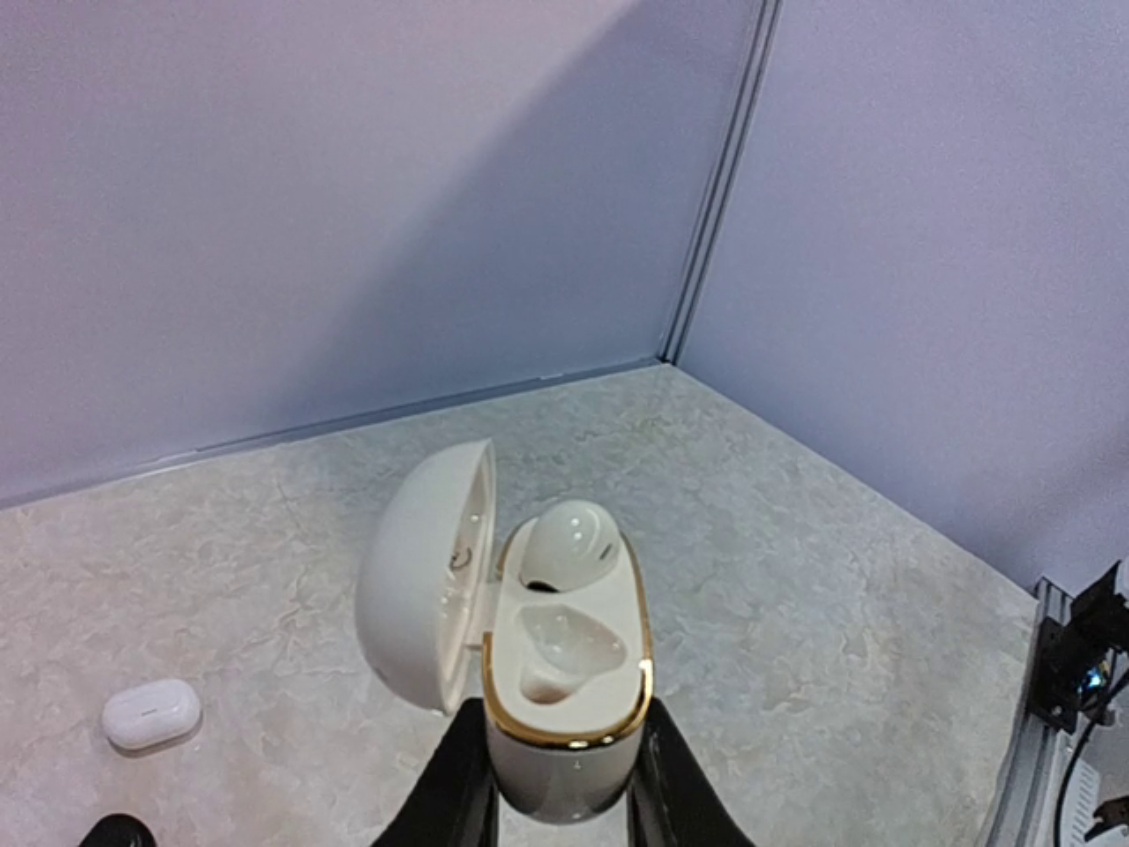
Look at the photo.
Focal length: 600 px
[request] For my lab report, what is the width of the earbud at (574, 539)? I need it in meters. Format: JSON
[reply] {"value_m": 0.014}
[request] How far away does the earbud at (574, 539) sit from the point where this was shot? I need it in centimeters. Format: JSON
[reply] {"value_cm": 8.9}
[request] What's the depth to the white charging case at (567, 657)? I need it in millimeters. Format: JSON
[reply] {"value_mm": 76}
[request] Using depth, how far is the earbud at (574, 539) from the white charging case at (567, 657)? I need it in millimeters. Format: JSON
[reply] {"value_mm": 19}
